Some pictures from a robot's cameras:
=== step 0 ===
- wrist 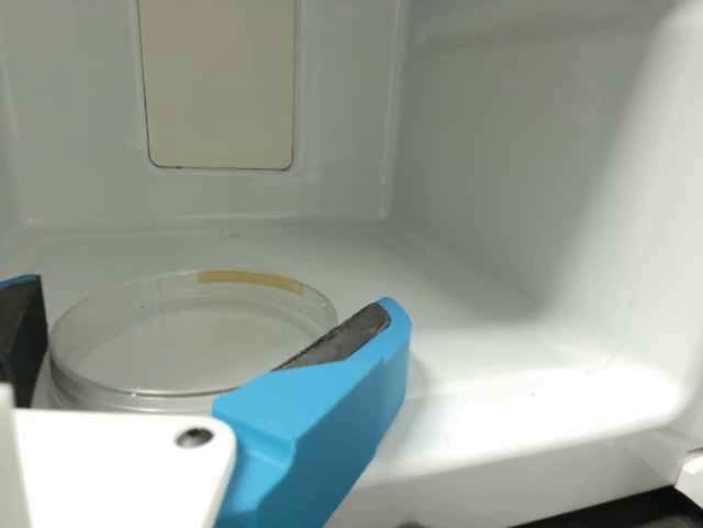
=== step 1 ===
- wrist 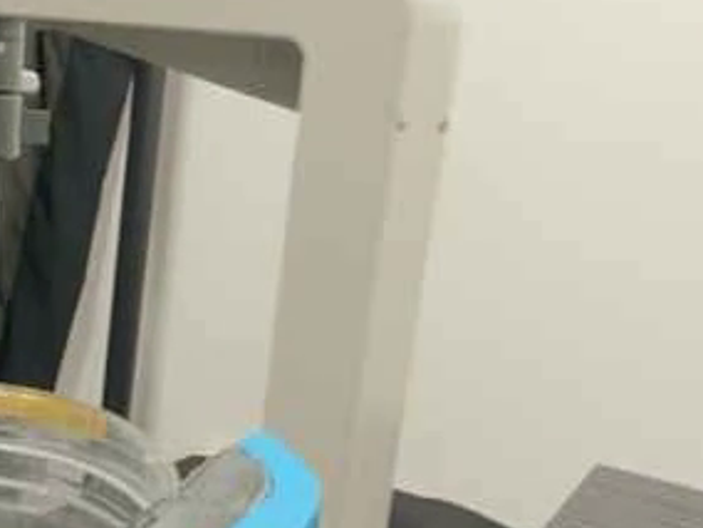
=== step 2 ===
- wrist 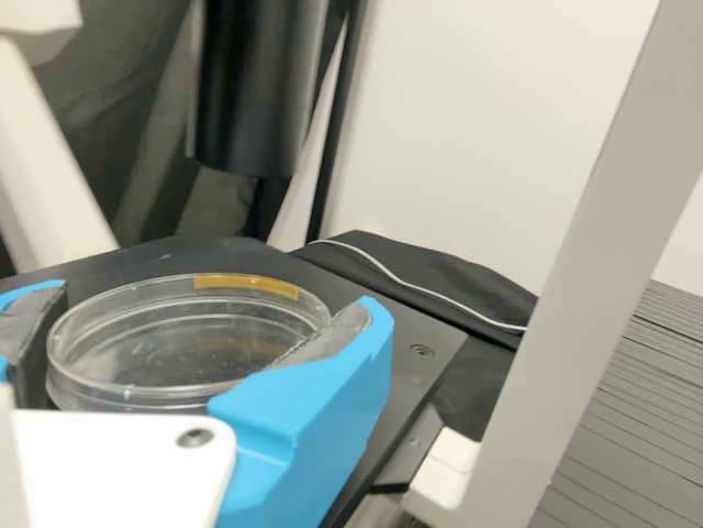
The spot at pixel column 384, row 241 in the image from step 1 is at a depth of 24.4 cm.
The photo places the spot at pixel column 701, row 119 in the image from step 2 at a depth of 11.7 cm.
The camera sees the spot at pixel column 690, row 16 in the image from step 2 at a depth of 11.3 cm.
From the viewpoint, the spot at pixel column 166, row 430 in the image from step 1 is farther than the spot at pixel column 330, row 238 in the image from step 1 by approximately 86.3 cm.
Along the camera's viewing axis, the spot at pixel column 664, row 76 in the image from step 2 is 11.9 cm out.
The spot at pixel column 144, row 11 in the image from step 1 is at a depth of 26.1 cm.
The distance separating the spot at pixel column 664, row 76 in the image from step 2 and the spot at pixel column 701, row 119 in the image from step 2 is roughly 1.3 cm.
